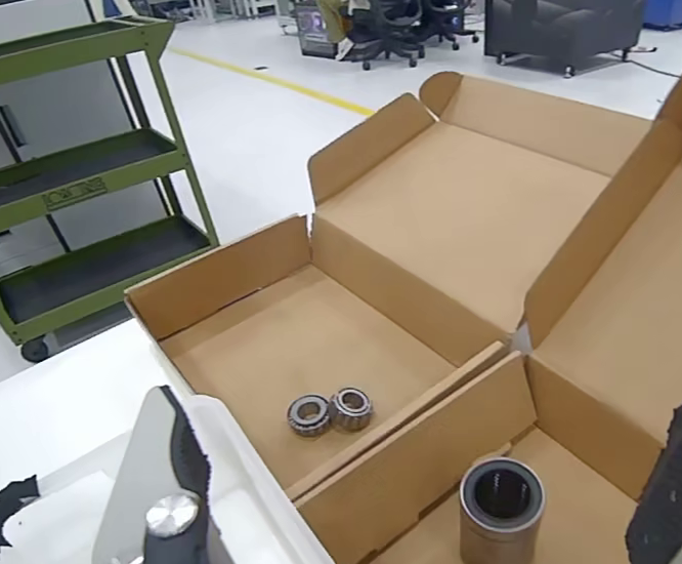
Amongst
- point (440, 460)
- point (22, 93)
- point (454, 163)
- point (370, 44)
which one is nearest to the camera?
point (440, 460)

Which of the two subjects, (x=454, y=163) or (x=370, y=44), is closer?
(x=454, y=163)

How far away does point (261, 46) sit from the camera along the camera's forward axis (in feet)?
15.48

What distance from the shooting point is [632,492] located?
295 mm

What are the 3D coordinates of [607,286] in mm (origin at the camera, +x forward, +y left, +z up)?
(334, -191, 0)

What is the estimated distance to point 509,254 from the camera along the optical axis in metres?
0.44

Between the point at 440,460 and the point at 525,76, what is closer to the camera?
the point at 440,460

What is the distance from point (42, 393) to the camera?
531mm

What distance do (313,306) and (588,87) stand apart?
314.8cm

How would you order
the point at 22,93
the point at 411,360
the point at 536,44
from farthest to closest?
the point at 536,44
the point at 22,93
the point at 411,360

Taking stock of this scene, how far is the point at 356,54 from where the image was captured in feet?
13.02

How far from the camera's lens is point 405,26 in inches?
146.27

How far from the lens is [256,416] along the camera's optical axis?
0.44 meters

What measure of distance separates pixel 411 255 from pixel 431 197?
88 millimetres

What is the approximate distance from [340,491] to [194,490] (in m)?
0.23

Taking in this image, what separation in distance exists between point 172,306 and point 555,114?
450 mm

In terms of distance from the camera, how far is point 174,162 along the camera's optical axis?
1.54 m

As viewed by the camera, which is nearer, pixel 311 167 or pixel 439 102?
pixel 311 167

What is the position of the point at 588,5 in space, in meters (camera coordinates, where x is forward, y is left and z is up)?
(2.914, -1.455, 1.669)

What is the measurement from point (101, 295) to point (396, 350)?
1.32 meters

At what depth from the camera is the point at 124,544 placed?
0.08 m

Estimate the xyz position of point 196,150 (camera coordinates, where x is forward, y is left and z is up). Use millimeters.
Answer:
(2815, 741, 664)

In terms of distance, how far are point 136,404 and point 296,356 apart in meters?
0.15
